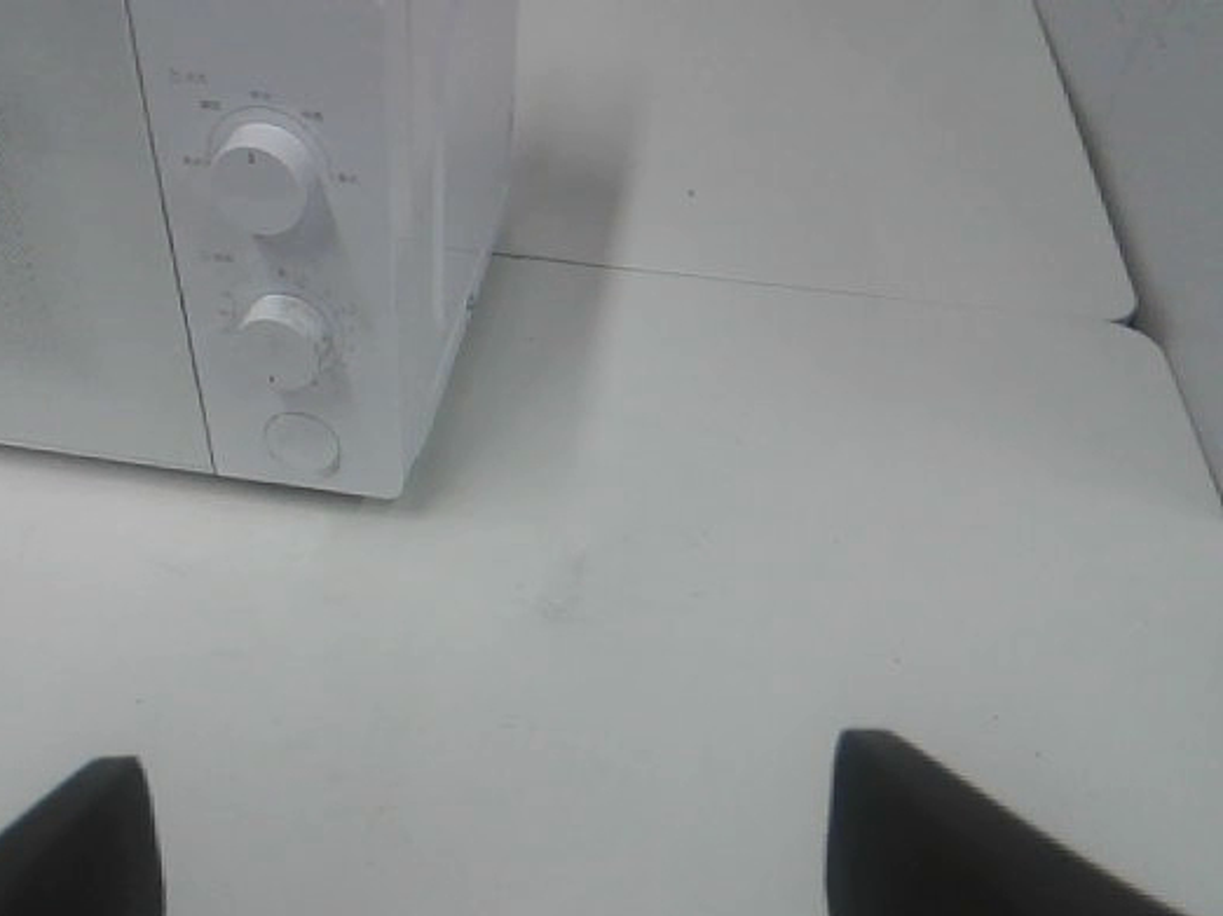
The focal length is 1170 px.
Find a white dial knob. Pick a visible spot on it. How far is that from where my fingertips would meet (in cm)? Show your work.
Where the fingertips would meet: at (476, 822), depth ≈ 12.0 cm
White dial knob: at (268, 174), depth ≈ 42.5 cm
Forward = object depth - fingertip depth = 42.5 - 12.0 = 30.5 cm
Right of the fingertips ≈ -7.5 cm
Down from the fingertips ≈ -15.6 cm
Total distance = √(forward² + right² + down²) = √(30.5² + (-7.5)² + (-15.6)²) = 35.1 cm
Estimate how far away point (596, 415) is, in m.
0.629
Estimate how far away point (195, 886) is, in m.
0.427
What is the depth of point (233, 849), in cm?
43.8
